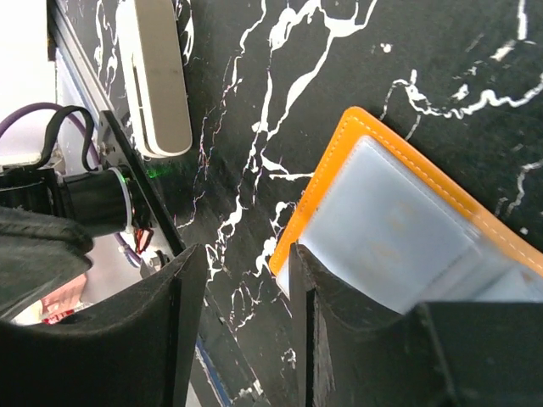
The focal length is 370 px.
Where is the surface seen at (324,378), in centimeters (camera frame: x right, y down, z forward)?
(1.0, 3.4, 7.0)

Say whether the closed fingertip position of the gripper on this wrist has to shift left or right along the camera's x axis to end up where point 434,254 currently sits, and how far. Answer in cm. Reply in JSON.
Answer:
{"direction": "right", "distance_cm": 6.5}

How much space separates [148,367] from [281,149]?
13.0 cm

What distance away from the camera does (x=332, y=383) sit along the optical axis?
6.3 centimetres

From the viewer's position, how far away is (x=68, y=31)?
0.450m

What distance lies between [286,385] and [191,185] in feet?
0.487

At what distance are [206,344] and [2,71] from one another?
48.5 centimetres

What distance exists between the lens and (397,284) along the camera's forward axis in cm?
13.6

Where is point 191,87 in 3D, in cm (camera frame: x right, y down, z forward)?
(-5.3, -7.6, 24.2)

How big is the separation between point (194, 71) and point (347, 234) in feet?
0.497

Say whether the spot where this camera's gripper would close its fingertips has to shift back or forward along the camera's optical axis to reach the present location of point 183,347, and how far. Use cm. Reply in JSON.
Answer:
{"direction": "back", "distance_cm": 4.4}

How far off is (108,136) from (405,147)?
0.337 meters

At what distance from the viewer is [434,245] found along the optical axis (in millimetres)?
122

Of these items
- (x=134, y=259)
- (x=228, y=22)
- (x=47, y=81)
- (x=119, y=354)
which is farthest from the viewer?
(x=47, y=81)

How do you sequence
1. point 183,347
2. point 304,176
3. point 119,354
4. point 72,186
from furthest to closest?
point 72,186 → point 304,176 → point 183,347 → point 119,354

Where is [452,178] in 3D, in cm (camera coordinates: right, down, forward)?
(6.0, -0.8, 12.2)

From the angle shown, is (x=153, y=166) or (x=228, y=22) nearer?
(x=228, y=22)

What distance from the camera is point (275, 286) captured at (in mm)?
210

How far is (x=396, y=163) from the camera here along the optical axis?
0.126 metres

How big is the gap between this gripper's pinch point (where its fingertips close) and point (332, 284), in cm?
5.9

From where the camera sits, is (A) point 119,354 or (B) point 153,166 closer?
(A) point 119,354

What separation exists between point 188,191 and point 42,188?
0.118 m

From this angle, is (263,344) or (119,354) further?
(263,344)

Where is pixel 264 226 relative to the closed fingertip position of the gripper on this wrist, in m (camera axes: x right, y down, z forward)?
(0.007, -0.006, 0.059)

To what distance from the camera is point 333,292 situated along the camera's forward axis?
9.0cm

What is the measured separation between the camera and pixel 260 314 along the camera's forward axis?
22.7 cm

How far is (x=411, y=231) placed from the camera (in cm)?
12.7
